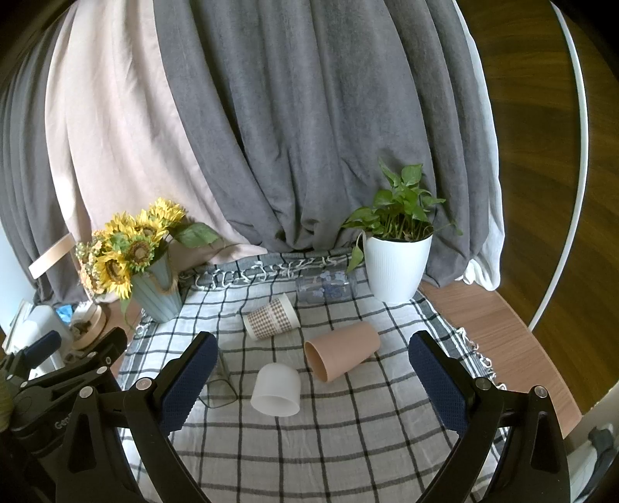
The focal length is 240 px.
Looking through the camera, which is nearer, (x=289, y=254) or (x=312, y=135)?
(x=312, y=135)

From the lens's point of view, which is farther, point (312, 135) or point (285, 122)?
point (285, 122)

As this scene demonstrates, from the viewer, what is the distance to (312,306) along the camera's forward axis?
0.51 metres

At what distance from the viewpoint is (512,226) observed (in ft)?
1.24

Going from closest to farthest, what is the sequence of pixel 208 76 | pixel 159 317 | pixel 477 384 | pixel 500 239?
pixel 477 384 < pixel 208 76 < pixel 500 239 < pixel 159 317

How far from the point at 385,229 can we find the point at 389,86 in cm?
28.8

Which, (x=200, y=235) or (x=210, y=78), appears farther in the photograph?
(x=200, y=235)

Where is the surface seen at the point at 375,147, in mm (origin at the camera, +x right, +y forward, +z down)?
(131, 444, -247)

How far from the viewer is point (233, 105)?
414 mm

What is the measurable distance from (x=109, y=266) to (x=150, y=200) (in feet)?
0.77

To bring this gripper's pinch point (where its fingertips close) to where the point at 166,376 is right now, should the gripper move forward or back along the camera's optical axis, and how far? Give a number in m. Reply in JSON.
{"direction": "back", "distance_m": 0.060}

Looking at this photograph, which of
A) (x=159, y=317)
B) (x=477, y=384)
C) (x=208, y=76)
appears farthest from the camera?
(x=159, y=317)

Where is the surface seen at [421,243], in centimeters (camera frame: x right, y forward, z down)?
(19.3, 39.1, -4.0)

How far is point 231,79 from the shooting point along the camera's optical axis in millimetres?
355

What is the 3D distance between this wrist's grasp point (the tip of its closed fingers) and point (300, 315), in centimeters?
36.6

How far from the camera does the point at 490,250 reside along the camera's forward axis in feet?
1.47

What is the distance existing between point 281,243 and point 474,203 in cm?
47.0

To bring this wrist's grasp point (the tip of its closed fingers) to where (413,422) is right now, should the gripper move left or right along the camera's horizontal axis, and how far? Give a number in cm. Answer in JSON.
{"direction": "right", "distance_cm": 14.2}

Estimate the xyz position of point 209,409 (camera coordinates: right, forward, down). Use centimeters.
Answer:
(-17.0, 31.1, 23.4)

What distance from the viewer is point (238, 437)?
273 mm

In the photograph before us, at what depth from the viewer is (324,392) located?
335 millimetres

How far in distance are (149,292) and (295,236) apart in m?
0.38

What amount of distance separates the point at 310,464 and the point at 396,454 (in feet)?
0.38

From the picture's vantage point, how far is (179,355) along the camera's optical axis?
0.41 m

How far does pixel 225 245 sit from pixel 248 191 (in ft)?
0.66

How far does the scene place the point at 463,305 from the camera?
44.8 centimetres

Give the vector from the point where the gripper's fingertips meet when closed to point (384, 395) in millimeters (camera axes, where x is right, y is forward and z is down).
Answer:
(108, 185, 160)
